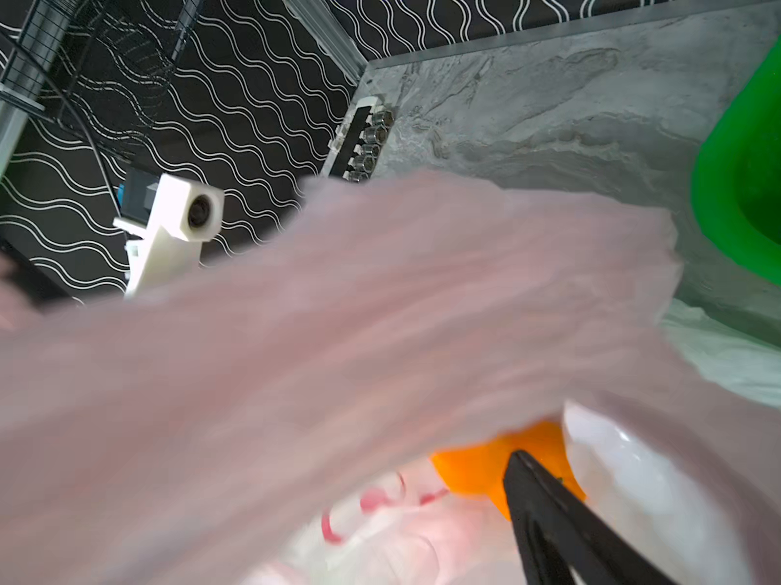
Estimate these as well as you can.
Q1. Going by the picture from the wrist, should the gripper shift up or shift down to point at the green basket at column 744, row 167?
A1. up

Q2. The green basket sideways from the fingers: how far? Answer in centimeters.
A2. right 24.1 centimetres

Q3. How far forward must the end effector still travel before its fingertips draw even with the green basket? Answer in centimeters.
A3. 15.4 centimetres

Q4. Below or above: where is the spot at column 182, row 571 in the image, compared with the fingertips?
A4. below

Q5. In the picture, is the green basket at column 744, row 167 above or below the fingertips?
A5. above

